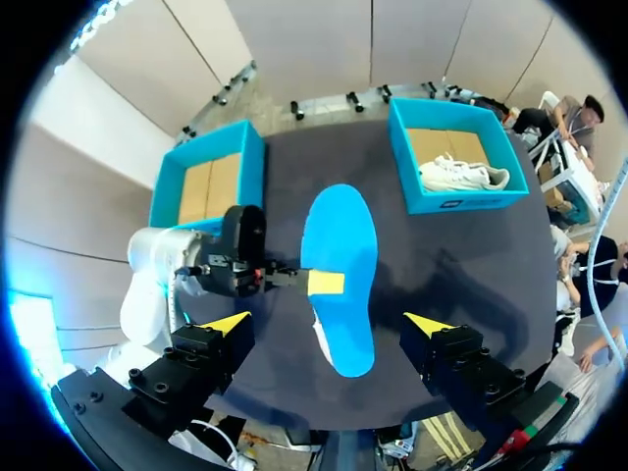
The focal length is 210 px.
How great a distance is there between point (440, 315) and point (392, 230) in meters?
0.271

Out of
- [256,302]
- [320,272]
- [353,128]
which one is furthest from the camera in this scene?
[353,128]

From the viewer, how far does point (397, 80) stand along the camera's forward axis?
134.2cm

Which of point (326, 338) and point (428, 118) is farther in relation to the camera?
point (428, 118)

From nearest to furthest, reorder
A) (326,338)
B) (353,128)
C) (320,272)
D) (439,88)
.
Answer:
(320,272) → (326,338) → (353,128) → (439,88)

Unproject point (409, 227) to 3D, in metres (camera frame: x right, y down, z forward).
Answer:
(0.220, -0.039, 0.525)

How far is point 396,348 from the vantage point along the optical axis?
0.475m

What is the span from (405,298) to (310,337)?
26.9cm

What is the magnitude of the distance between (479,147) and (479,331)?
0.610 meters

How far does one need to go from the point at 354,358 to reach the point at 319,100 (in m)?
1.955

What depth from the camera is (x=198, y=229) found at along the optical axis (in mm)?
483

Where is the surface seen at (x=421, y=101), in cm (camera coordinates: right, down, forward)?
(26.3, -39.3, 43.9)

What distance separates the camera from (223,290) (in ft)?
0.711

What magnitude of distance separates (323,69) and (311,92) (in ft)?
0.874

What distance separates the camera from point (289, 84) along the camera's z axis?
1243mm

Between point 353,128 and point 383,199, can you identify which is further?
point 353,128

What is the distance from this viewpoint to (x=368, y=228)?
235 millimetres

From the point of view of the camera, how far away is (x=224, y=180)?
61.4 centimetres

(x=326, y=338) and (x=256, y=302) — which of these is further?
(x=256, y=302)

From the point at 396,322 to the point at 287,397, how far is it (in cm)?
39.4

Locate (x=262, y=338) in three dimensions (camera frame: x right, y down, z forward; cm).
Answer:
(-18.5, 27.4, 52.1)

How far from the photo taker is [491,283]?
1.526 ft

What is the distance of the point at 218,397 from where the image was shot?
49.9 centimetres
